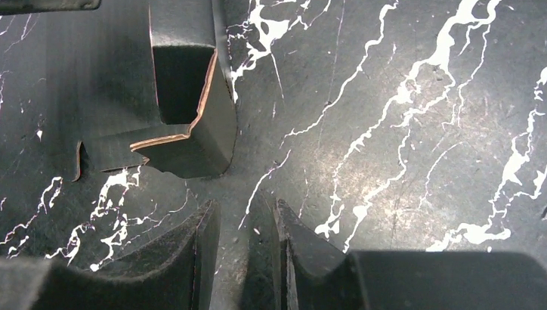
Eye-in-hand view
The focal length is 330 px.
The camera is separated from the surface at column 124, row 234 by 19.5 centimeters.
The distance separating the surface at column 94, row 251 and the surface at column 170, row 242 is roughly 13.7 centimeters.
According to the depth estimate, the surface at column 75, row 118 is 21.9 centimeters from the camera.
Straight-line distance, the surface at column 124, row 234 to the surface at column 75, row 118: 8.9 centimeters.
